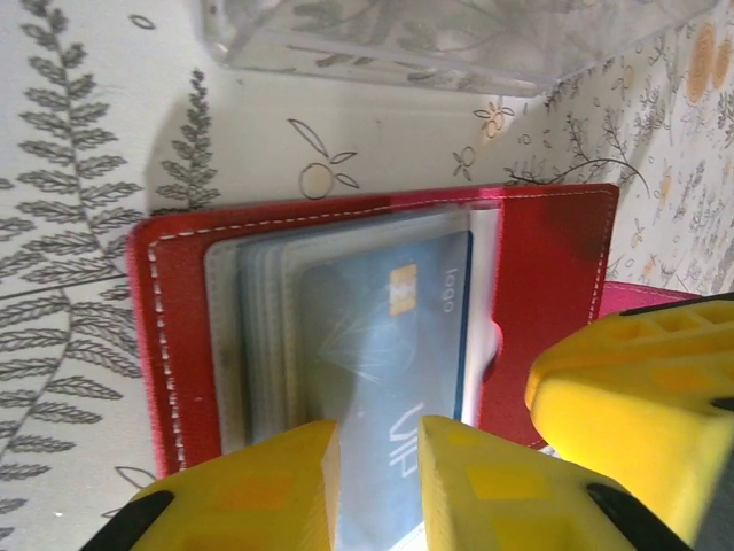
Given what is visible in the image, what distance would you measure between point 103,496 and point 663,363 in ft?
0.39

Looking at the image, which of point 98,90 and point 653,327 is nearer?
point 98,90

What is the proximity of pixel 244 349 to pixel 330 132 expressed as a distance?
0.05 metres

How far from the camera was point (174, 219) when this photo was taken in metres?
0.07

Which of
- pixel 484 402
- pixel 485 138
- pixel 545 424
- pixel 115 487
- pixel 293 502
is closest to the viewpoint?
pixel 293 502

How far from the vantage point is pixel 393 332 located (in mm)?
103

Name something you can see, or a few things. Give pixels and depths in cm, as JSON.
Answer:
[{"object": "blue credit card", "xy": [379, 344], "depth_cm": 10.1}]

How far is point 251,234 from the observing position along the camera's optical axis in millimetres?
83

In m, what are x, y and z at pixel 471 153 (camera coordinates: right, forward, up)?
(0.029, 0.128, 0.035)

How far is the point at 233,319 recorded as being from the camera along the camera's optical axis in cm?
8.2

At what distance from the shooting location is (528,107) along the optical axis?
0.14 meters

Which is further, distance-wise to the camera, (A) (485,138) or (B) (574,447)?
(A) (485,138)

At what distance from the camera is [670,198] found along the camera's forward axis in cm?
26.1

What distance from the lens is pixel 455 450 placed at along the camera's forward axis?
74 mm

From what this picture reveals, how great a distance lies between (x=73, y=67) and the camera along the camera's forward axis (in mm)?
64

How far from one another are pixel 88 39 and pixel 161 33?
0.034 feet

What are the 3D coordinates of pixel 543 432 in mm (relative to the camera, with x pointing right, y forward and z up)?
(42, 108, -38)

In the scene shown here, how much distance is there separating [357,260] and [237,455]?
0.138 ft
